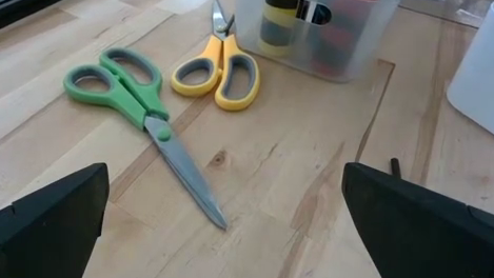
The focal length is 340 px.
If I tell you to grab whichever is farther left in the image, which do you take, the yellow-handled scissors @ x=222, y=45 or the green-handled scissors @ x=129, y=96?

The green-handled scissors

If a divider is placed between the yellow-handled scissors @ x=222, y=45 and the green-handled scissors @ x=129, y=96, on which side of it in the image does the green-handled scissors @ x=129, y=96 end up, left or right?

Left

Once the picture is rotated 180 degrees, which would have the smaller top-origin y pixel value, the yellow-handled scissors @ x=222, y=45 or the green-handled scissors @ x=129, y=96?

The green-handled scissors

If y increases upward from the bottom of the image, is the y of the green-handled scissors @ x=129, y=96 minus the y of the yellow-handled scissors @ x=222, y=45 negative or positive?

Negative

